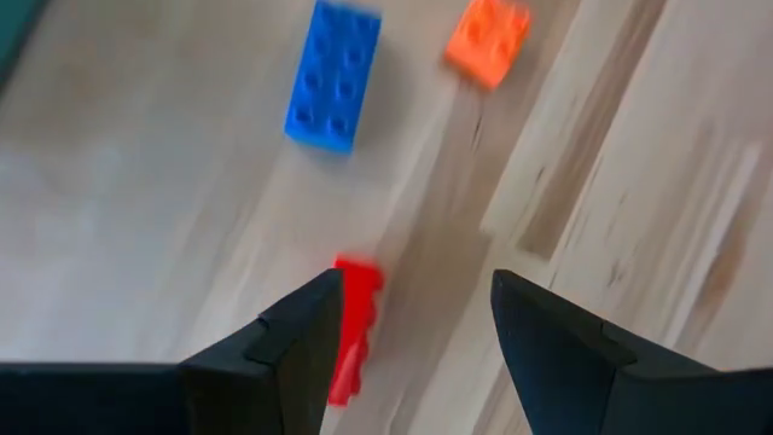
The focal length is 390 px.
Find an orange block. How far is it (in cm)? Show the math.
Position in the image: (488, 42)
Edges: (458, 22), (517, 53)
Span in the image = sqrt((517 - 458)^2 + (53 - 22)^2) = 67 px
Actual span: about 3.1 cm
Distance = focal length * actual span / span in the image = 390 * 3.1 / 67 = 18.0 cm
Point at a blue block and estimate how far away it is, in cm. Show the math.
Position in the image: (333, 74)
Edges: (297, 67), (366, 84)
Span in the image = sqrt((366 - 297)^2 + (84 - 67)^2) = 71 px
Actual span: about 3.1 cm
Distance = focal length * actual span / span in the image = 390 * 3.1 / 71 = 17.0 cm
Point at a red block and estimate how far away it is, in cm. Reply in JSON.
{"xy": [353, 326], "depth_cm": 17.3}
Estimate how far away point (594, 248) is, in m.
0.210
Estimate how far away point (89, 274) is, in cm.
18.6
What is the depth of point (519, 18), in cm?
18.2
